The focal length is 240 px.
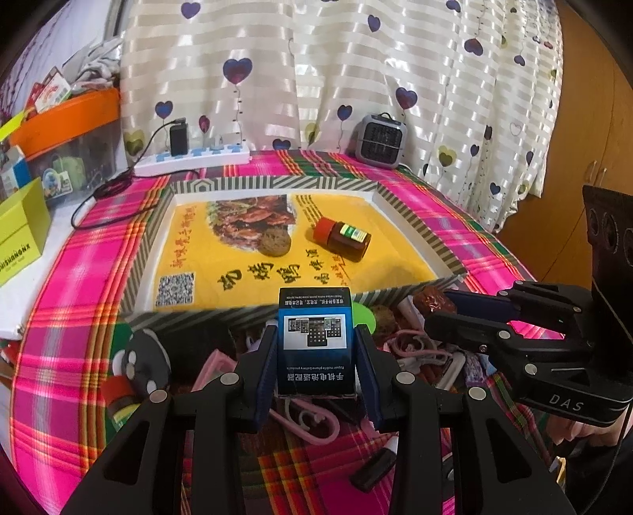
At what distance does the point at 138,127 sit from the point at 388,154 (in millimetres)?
610

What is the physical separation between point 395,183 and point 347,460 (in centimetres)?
51.5

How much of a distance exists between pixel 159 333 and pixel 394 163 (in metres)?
0.605

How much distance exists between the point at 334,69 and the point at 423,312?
0.571m

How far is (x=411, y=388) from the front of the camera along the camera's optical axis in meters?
0.071

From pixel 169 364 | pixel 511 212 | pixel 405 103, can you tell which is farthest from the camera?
pixel 511 212

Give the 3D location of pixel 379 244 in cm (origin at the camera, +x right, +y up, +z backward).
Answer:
(7.9, 3.1, -29.3)

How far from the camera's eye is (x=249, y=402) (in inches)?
2.73

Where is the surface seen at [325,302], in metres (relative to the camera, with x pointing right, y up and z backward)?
(0.005, -0.015, -0.115)

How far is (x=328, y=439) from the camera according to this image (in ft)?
0.380

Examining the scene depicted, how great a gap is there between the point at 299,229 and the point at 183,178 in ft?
0.929

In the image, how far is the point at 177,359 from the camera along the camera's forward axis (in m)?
0.123

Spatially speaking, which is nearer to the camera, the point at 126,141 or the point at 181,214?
the point at 181,214

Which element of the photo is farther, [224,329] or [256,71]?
[256,71]

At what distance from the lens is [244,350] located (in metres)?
0.162

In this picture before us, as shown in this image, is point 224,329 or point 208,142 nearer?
point 224,329

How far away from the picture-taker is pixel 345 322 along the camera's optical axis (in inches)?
4.39

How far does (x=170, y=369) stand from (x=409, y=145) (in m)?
0.742

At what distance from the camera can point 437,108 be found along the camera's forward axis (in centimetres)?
50.8

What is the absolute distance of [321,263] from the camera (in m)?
0.246

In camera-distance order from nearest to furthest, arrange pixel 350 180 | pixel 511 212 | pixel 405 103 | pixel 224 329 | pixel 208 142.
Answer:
pixel 224 329, pixel 350 180, pixel 208 142, pixel 405 103, pixel 511 212

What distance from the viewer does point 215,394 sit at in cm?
6.8

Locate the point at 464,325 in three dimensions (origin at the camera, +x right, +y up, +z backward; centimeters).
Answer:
(8.1, -3.1, -11.4)
